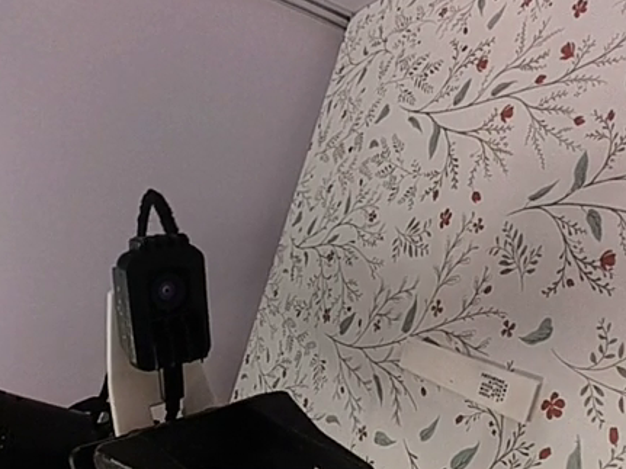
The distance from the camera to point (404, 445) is 37.9 centimetres.
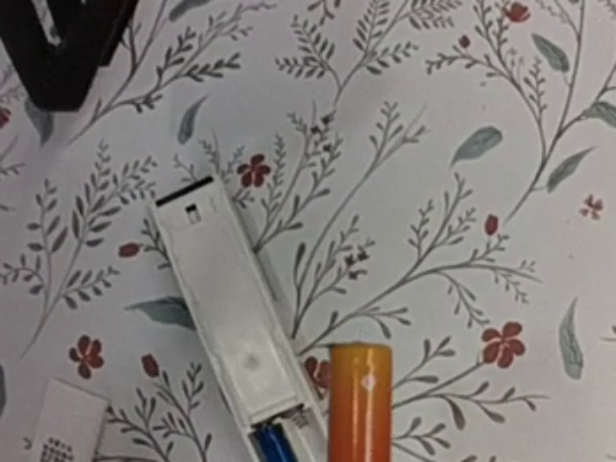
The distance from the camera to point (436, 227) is 23.7 centimetres.
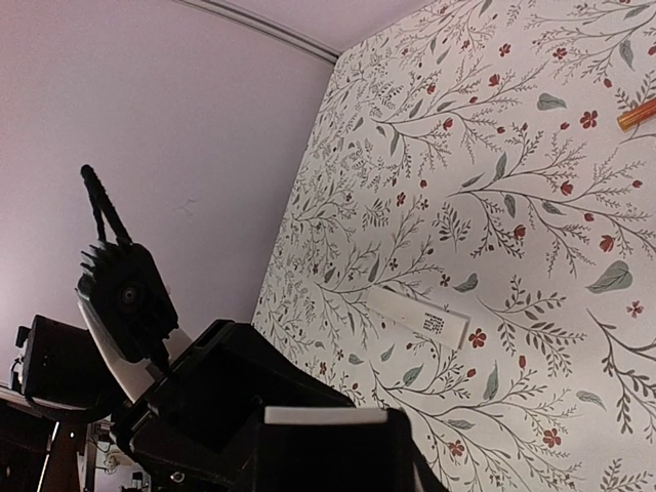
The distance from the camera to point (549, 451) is 17.7 centimetres.
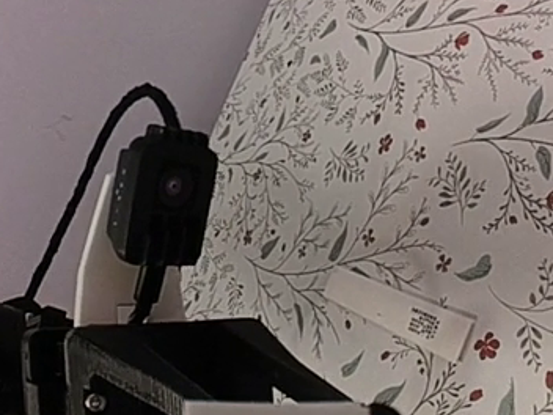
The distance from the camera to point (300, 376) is 17.4 centimetres.
